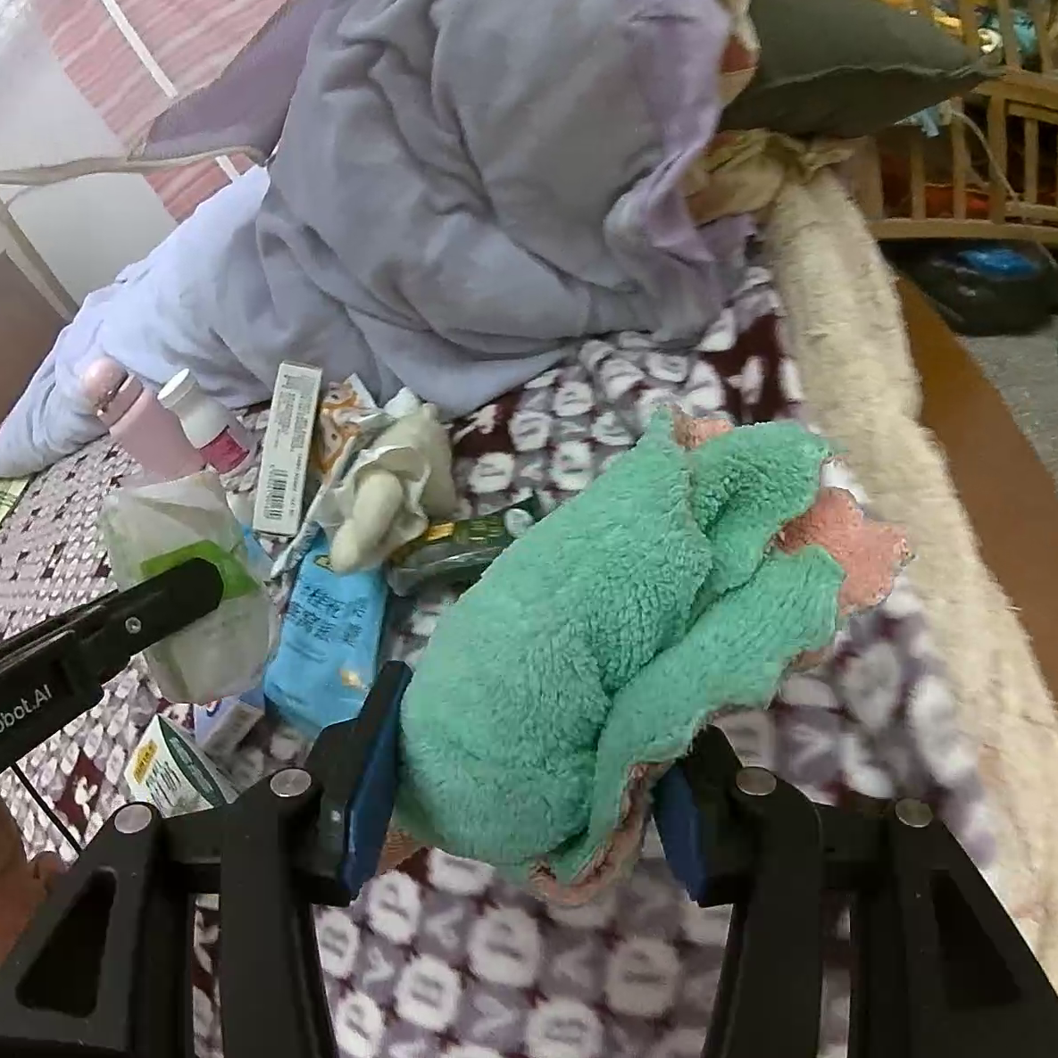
the cream soft toy width across	4.3 cm
estimated depth of the cream soft toy	23.8 cm
